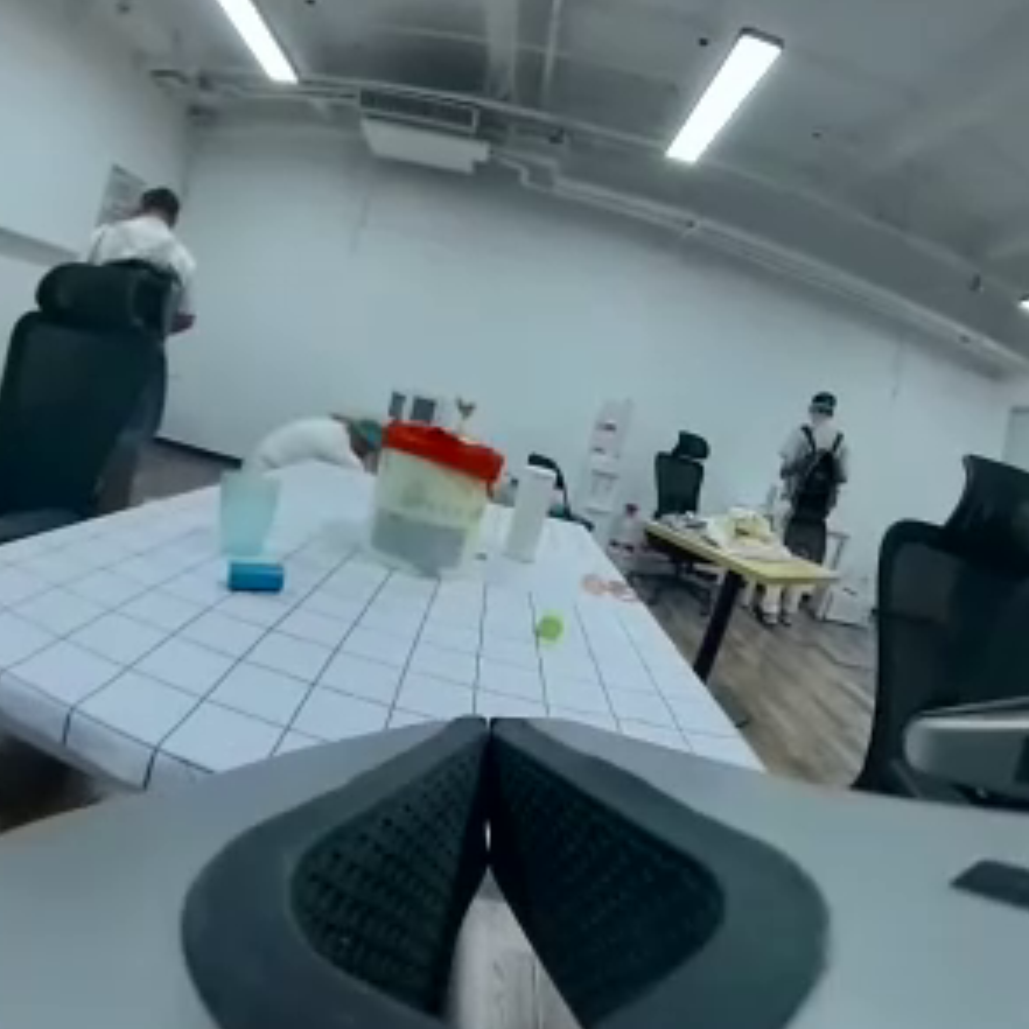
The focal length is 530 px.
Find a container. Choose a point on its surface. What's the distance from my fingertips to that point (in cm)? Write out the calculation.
Where the fingertips would meet: pixel (520, 705), depth ≈ 11.0 cm
Container: pixel (428, 502), depth ≈ 74.5 cm
Ahead = object depth - fingertip depth = 74.5 - 11.0 = 63.5 cm
Right of the fingertips ≈ -8.6 cm
Down from the fingertips ≈ 0.4 cm
Straight-line distance = sqrt(ahead^2 + right^2 + down^2) = sqrt(63.5^2 + (-8.6)^2 + 0.4^2) = 64.1 cm
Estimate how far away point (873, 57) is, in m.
2.34
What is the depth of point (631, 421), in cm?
417.3
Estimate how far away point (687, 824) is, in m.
0.07
